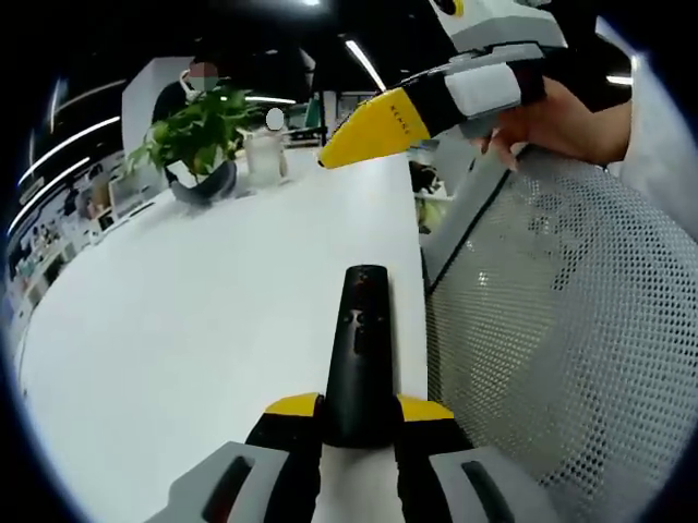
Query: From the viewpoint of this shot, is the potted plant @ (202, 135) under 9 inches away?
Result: No
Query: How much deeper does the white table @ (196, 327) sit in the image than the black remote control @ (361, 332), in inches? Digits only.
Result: 1.3
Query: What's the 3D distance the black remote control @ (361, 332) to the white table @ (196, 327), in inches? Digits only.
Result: 6.0
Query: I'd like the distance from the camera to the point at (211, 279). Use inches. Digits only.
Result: 8.6
